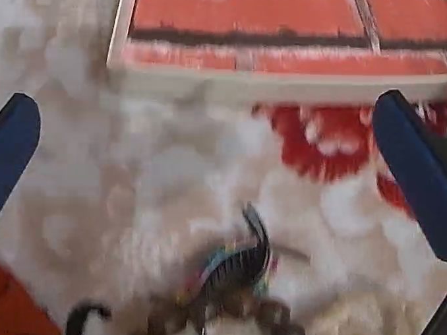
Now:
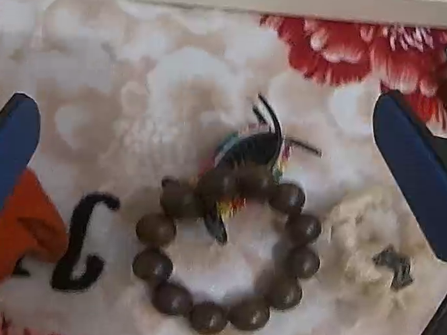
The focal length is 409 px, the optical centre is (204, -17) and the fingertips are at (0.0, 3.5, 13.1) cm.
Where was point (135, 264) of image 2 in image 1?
out of view
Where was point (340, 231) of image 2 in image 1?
out of view
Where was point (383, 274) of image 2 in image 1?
out of view
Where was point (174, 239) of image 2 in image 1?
out of view
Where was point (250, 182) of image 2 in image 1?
[233, 306]
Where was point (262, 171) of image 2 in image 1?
[245, 294]
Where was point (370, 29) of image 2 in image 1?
[370, 110]
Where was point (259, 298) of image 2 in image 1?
out of view
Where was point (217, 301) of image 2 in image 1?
out of view
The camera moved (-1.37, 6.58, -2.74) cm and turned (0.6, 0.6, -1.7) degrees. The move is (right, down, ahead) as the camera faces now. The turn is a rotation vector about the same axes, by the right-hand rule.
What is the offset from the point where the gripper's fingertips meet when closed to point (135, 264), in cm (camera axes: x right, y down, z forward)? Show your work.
Match in image 1: out of view, so can't triangulate
Depth by eye: about 15.9 cm
Right of the camera: about -3.3 cm
Down from the camera: about 13.4 cm
Offset = (right, down, depth) - fingertips = (-3.3, 13.4, 15.9) - (0.0, 3.5, 13.1) = (-3.3, 9.9, 2.8) cm
Between the fingers? no
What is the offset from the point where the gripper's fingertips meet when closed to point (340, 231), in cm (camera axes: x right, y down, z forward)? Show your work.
Match in image 1: out of view, so can't triangulate
Depth by eye: about 16.7 cm
Right of the camera: about 6.8 cm
Down from the camera: about 12.3 cm
Offset = (right, down, depth) - fingertips = (6.8, 12.3, 16.7) - (0.0, 3.5, 13.1) = (6.8, 8.8, 3.6) cm
Between the fingers? no
